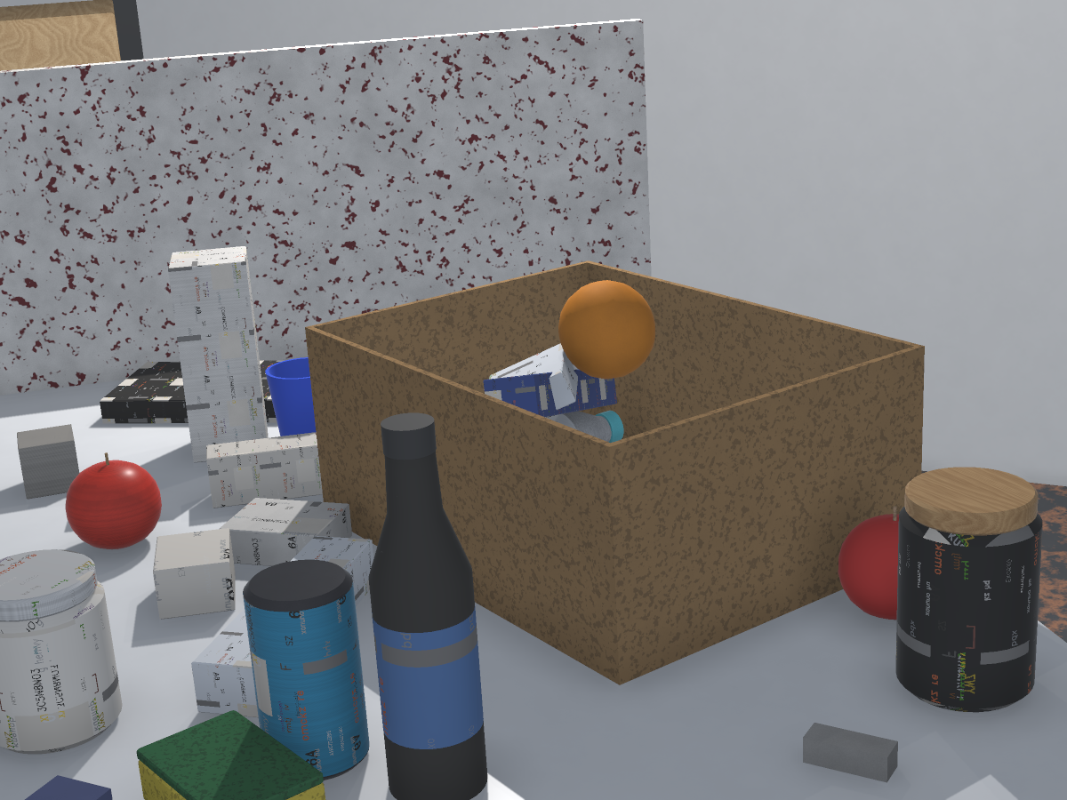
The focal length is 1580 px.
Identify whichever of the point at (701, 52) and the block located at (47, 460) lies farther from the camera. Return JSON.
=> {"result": "point at (701, 52)"}
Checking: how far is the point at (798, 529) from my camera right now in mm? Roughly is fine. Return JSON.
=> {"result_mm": 1128}
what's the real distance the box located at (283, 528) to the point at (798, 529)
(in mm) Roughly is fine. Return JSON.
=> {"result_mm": 414}
